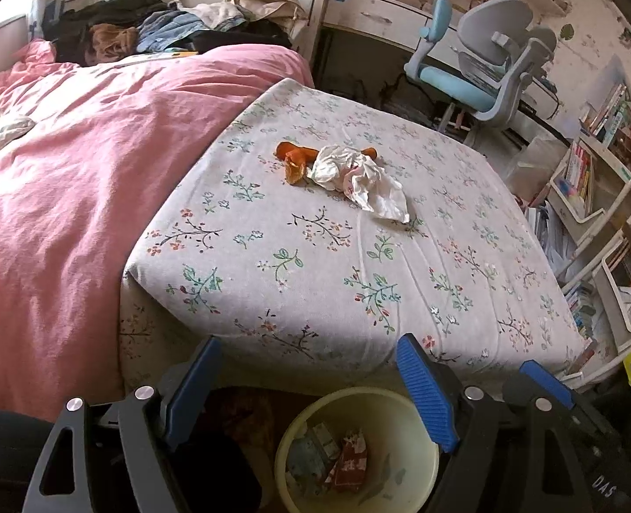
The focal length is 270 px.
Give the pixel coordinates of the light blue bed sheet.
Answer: I can't answer that: there isn't a light blue bed sheet in the photo.
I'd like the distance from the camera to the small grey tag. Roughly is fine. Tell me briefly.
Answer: I'd need a view that shows the small grey tag, and this one doesn't.
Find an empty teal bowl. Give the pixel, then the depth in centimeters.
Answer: No empty teal bowl in view, so I can't say.
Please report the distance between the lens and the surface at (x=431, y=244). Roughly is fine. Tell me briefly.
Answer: It's 26 centimetres away.
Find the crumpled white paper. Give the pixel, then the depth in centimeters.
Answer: (x=359, y=179), 26 centimetres
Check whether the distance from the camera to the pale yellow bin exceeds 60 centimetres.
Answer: No.
